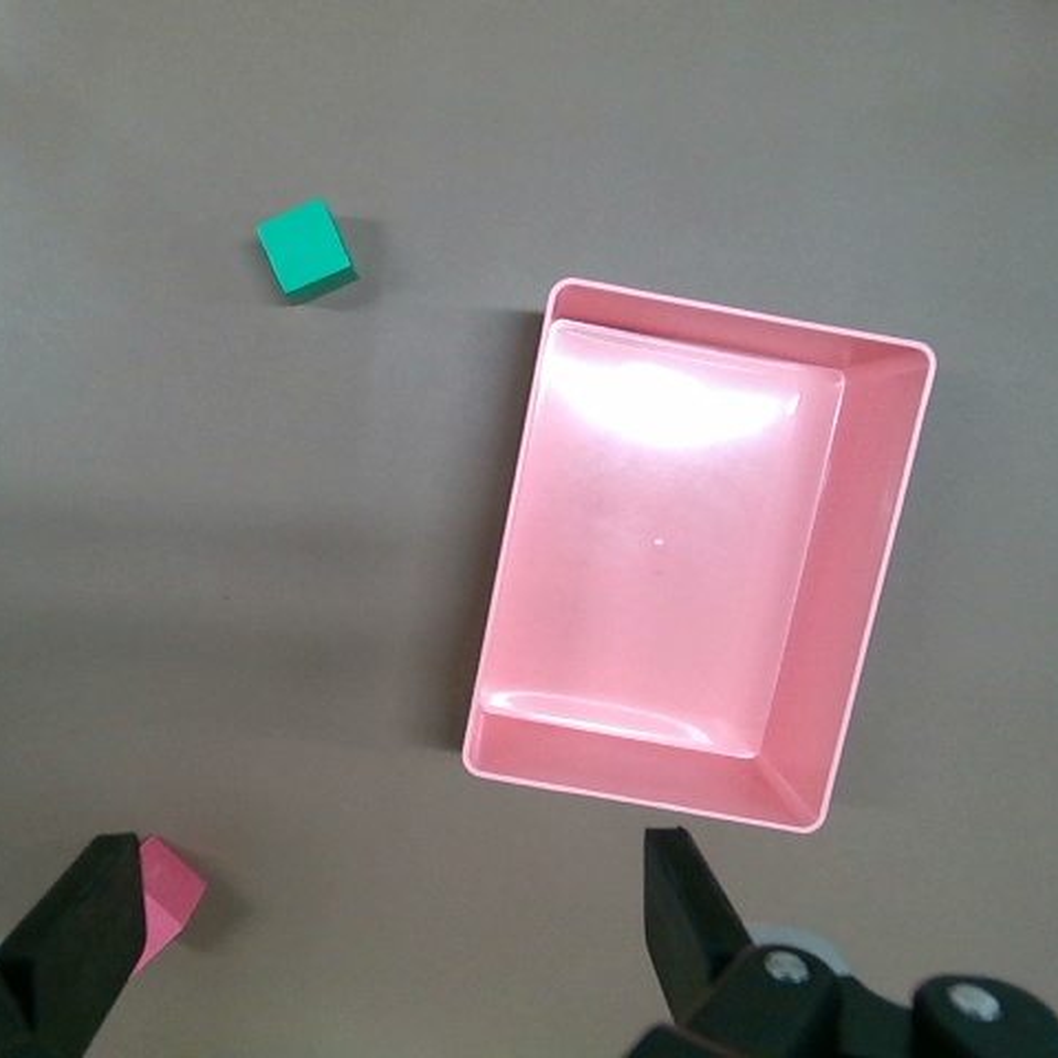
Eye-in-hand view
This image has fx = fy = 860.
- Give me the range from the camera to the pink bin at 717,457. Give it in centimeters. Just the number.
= 62.3
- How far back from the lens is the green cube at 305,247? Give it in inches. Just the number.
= 22.1
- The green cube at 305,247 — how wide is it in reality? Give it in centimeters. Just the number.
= 5.0
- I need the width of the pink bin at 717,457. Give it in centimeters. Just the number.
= 25.3
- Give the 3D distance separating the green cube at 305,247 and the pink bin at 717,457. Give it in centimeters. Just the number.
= 32.6
